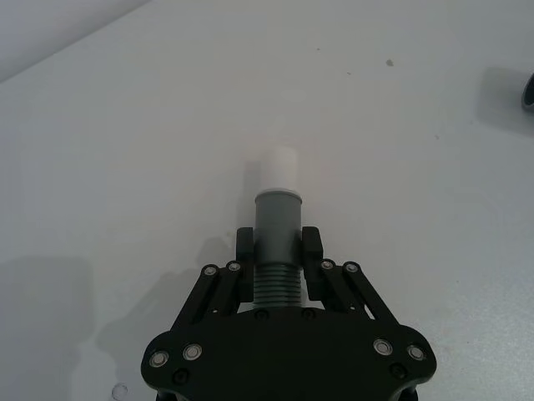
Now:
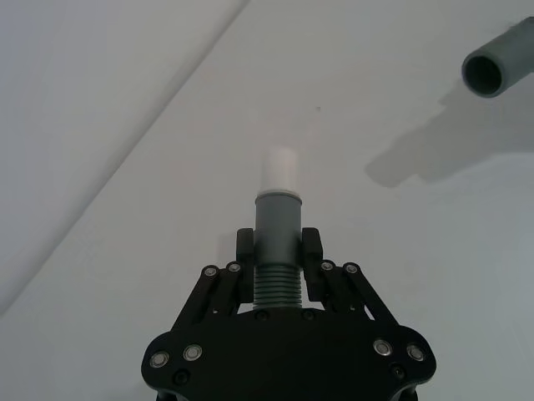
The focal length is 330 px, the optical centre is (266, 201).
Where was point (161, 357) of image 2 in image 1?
on the gripper
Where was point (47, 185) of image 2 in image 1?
out of view
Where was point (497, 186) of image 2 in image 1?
out of view
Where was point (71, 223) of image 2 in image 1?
out of view
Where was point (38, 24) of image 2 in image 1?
out of view
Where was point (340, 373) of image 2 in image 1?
on the gripper
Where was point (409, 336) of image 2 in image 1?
on the gripper
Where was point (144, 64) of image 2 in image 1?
out of view
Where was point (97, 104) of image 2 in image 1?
out of view
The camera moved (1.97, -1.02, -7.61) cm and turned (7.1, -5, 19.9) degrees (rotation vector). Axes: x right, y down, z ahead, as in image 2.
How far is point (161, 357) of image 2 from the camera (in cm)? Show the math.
Match in image 1: it moves with the camera, so can't triangulate
Depth by eye ≈ 8.9 cm
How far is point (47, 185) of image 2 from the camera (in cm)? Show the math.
Match in image 1: out of view, so can't triangulate
Depth by eye ≈ 25.1 cm
